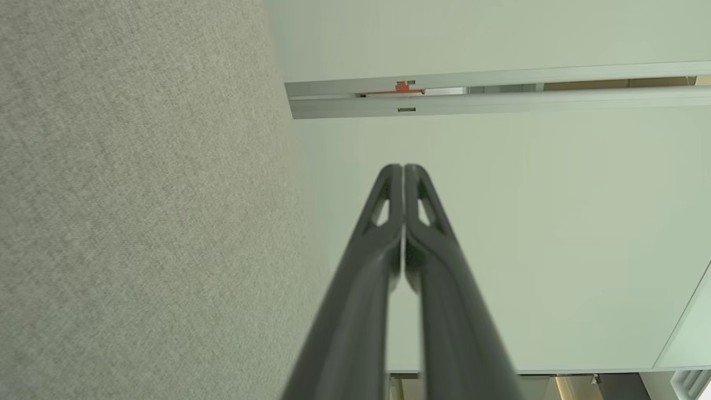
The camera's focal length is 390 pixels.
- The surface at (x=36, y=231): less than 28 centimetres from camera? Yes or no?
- Yes
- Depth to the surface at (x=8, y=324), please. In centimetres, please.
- Approximately 14.9 centimetres
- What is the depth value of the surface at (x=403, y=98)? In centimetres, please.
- Approximately 72.0 centimetres
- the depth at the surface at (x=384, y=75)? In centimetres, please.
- Approximately 70.0 centimetres
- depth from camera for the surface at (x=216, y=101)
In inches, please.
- Approximately 10.7 inches
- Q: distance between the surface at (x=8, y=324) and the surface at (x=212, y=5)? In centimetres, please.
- Approximately 21.6 centimetres
